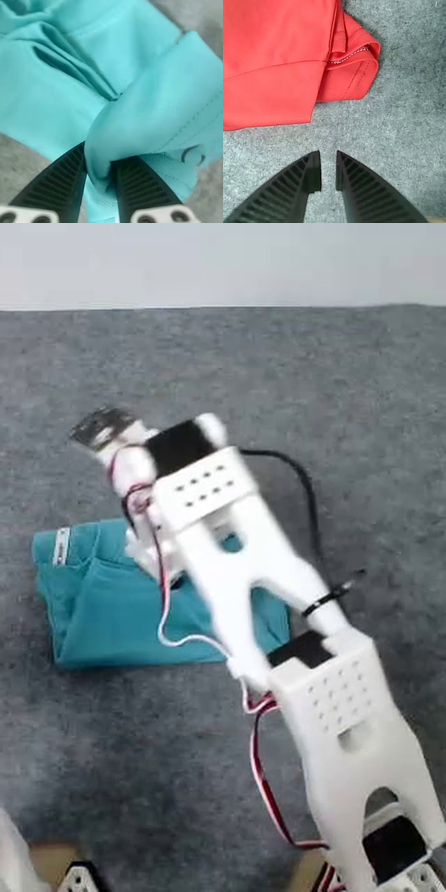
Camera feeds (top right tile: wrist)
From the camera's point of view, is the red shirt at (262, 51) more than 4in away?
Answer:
yes
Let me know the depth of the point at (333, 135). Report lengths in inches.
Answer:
9.7in
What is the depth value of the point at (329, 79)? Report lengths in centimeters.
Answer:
22.3cm
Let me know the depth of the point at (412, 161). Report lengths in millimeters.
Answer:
237mm
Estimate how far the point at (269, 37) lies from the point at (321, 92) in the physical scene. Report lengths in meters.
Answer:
0.067m
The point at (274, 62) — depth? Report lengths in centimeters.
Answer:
23.1cm
